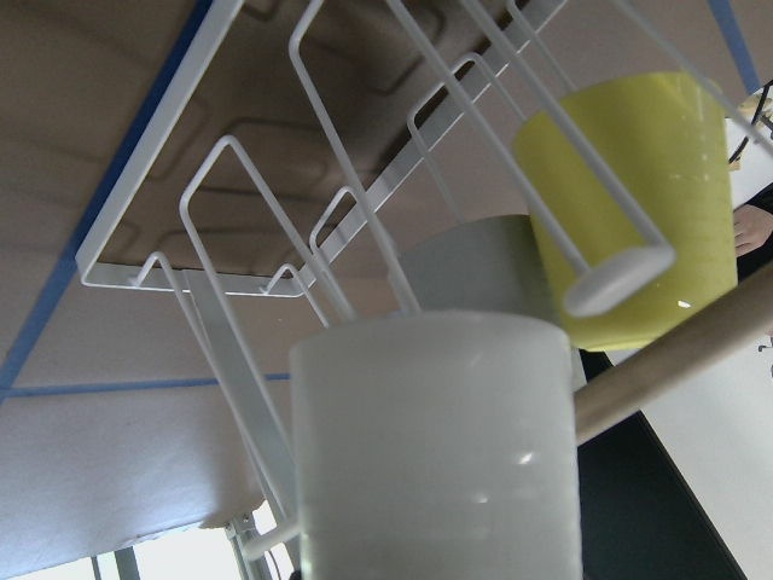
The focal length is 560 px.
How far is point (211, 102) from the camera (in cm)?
22.3
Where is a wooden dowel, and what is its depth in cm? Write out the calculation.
Position in the image: (739, 317)
Edge pixels: (663, 336), (689, 375)
Span in pixels = √((689 − 663)² + (375 − 336)²) = 47 px
Real span ≈ 1.2 cm
Depth = focal length × real span ÷ span in pixels = 560 × 1.2 ÷ 47 = 14.3 cm
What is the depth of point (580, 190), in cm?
18.8
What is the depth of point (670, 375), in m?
0.147
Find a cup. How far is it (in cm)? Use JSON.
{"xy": [433, 417], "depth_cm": 9.3}
